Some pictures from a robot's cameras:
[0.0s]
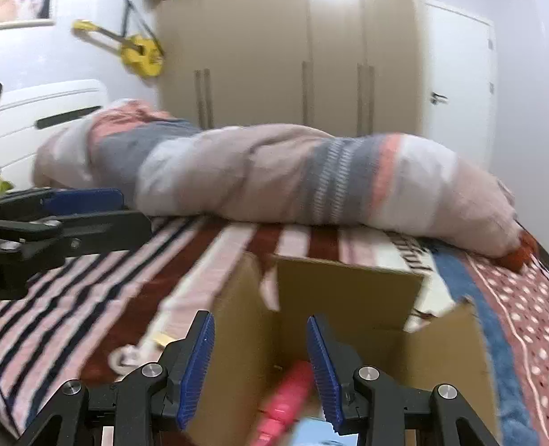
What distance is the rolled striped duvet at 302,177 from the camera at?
60.3 centimetres.
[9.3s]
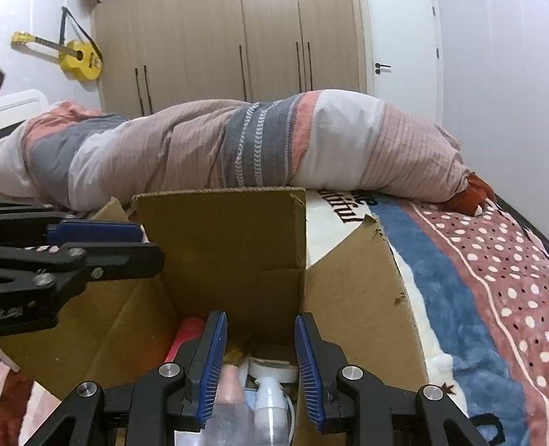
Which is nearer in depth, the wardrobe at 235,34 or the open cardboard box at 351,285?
The open cardboard box.
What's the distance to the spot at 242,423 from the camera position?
15.6 centimetres.
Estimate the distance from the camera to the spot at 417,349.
9.0 centimetres.
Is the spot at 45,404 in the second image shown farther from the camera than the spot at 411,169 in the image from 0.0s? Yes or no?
No.
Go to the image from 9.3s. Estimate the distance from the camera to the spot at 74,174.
57.8 centimetres.
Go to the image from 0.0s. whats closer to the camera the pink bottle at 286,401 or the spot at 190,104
The pink bottle at 286,401.
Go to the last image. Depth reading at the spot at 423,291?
31.7 centimetres.
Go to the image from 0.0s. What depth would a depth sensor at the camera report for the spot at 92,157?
68.2 centimetres.
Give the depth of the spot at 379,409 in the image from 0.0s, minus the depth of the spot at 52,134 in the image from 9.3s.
-55.1 centimetres.
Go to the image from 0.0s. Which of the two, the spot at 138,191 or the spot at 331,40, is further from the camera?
The spot at 331,40.
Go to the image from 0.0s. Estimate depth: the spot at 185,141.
72.2 centimetres.
